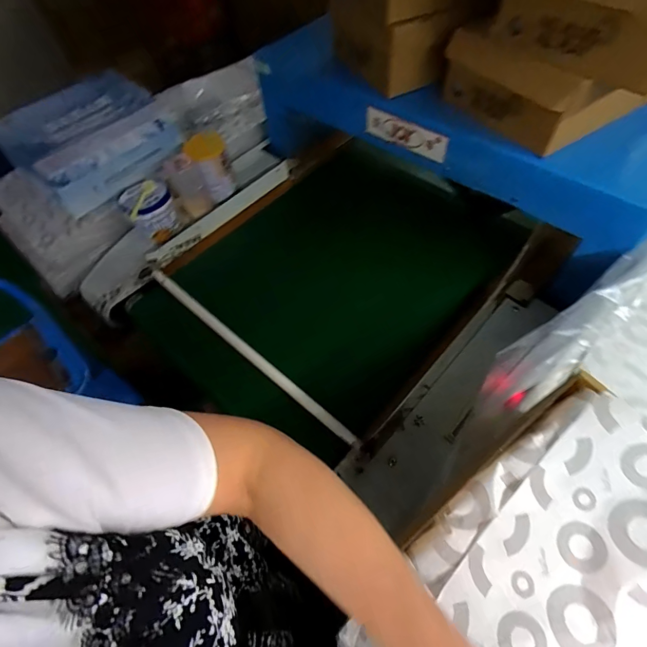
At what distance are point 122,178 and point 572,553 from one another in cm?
106.6

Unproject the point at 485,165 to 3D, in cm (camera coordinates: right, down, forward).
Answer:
(29.2, -28.5, 68.3)

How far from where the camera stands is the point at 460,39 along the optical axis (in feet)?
2.05

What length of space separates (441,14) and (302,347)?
0.84 m

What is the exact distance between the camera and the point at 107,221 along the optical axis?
2.989 feet

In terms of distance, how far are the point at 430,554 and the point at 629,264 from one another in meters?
0.53

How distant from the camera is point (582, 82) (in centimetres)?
51.2

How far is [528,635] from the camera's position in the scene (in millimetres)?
287

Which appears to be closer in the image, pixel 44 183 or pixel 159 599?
pixel 159 599

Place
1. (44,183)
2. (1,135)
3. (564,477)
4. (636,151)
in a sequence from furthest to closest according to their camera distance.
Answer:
(1,135), (44,183), (636,151), (564,477)

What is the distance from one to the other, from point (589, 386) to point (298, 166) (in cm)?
89.2

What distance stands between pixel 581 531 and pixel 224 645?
290 mm

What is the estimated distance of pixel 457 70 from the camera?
2.154 feet

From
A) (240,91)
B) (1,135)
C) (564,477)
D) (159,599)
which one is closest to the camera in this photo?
(159,599)

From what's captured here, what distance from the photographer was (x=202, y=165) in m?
0.89

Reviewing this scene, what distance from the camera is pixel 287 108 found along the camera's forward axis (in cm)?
97.4

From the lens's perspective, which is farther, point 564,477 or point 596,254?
point 596,254

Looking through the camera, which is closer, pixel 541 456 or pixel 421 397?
pixel 541 456

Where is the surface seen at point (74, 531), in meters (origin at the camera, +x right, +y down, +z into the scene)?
(-0.110, 0.092, 0.167)

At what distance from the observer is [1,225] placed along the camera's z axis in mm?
982

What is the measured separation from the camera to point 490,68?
60.2cm

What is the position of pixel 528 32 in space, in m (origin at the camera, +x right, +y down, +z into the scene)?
(0.290, -0.412, 0.536)
